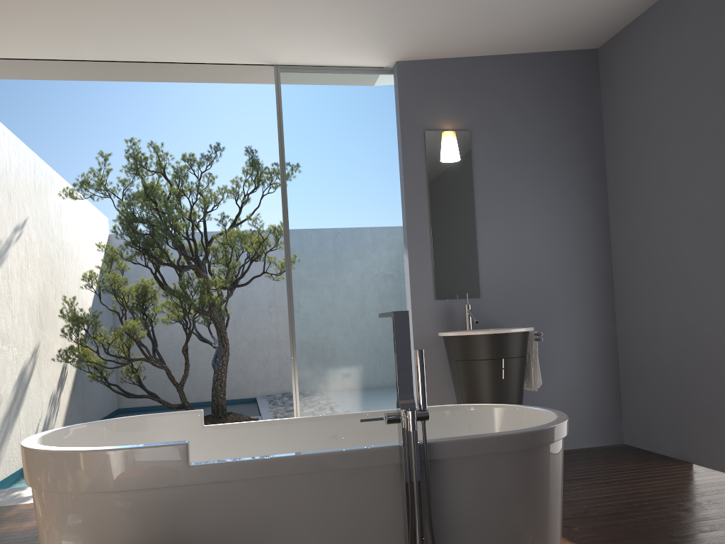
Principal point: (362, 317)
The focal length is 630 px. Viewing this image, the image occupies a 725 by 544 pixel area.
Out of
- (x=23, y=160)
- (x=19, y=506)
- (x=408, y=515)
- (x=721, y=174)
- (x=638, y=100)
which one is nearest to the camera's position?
(x=408, y=515)

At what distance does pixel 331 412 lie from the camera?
4614mm

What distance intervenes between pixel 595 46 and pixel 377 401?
3275 millimetres

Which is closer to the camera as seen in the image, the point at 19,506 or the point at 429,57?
the point at 19,506

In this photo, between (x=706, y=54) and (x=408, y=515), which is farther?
(x=706, y=54)

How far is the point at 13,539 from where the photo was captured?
3.41 meters

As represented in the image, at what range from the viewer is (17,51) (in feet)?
13.6

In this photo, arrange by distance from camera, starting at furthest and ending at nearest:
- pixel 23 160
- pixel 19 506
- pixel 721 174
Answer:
pixel 23 160
pixel 19 506
pixel 721 174

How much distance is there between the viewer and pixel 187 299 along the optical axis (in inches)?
282

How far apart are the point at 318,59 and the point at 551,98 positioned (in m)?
1.84

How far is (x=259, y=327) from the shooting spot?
10313 millimetres

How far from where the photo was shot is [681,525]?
3.00 m

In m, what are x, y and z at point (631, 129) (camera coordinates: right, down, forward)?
(1.99, -1.39, 4.64)

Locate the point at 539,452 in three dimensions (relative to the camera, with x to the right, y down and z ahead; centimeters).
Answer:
(64, 49, 227)

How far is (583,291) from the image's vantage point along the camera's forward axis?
491 cm

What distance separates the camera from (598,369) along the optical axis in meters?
4.92

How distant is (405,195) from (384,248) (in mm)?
427

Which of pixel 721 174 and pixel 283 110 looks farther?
pixel 283 110

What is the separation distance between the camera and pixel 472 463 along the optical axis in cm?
217

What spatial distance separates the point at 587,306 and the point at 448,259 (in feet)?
3.91

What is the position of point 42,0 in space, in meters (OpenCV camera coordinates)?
(-1.81, -1.79, 3.55)

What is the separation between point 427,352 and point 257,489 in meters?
2.77

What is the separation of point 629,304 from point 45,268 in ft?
18.3
